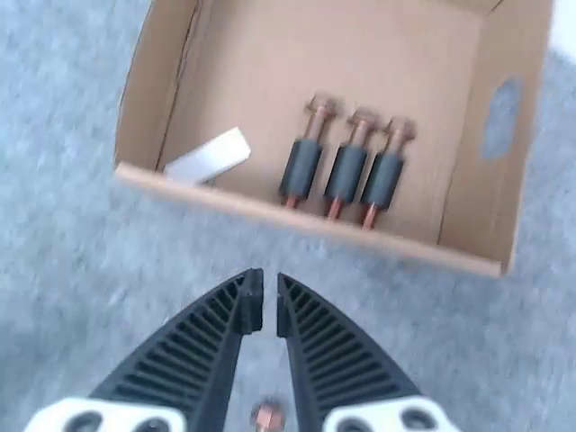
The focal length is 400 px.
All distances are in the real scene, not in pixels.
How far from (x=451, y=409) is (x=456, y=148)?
0.168m

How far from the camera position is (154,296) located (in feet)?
0.781

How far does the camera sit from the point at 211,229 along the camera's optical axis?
245mm

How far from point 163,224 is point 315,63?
0.456 ft

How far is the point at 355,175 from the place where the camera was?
0.247 meters

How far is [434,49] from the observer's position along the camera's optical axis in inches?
10.75

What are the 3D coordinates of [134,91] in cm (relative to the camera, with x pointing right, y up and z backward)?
(-7.5, 5.8, -18.9)

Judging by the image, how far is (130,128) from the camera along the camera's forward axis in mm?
191

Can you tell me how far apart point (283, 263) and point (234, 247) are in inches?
1.23

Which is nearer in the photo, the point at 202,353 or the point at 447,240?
the point at 202,353

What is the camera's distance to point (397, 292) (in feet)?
0.850

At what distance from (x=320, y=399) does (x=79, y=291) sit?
19.8 cm

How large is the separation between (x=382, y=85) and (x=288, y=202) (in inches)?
3.96

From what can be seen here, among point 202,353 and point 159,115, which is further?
point 159,115

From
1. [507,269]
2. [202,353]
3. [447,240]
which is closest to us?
[202,353]

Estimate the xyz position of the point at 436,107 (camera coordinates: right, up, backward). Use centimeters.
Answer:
(9.3, 7.2, -27.0)

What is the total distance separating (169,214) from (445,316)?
185 mm

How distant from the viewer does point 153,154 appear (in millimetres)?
231

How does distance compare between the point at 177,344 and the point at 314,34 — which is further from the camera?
the point at 314,34

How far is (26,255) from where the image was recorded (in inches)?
9.05

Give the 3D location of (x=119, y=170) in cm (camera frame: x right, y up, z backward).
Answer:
(-7.7, 2.0, -17.6)

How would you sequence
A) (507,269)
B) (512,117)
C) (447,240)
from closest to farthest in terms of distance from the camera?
(507,269), (512,117), (447,240)

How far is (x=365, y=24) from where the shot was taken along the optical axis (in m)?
0.268
